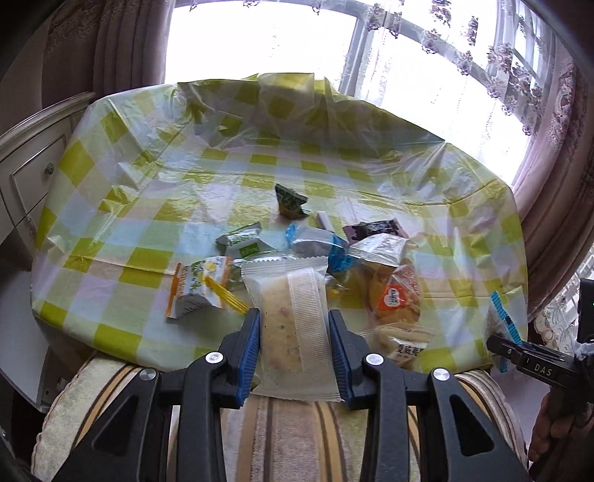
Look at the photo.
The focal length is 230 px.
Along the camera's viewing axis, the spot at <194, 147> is 43.9 centimetres out.
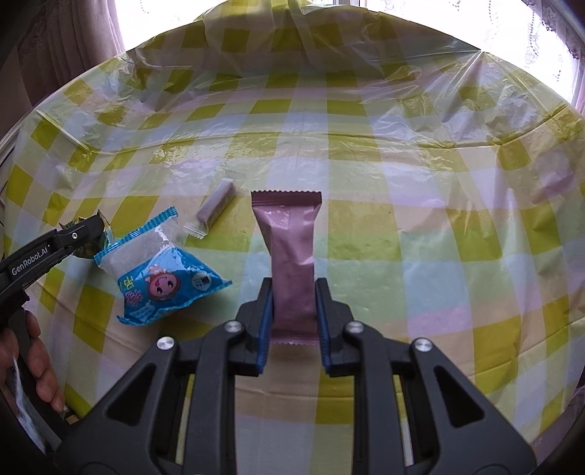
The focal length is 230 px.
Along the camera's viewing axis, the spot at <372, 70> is 32.1 centimetres out.
